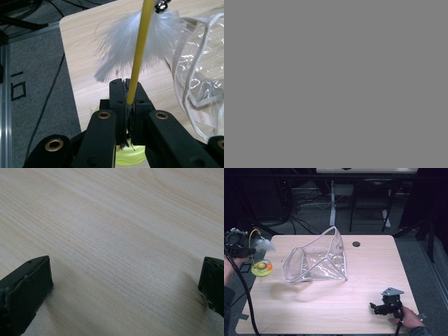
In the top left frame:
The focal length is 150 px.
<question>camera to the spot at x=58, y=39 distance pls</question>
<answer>It's 1240 mm away.</answer>
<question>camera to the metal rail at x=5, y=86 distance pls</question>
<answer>It's 1132 mm away.</answer>
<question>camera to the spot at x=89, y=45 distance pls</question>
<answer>It's 399 mm away.</answer>
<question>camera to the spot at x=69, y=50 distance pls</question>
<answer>It's 401 mm away.</answer>
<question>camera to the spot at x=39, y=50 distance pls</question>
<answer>It's 1223 mm away.</answer>
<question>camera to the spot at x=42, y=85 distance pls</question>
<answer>It's 1106 mm away.</answer>
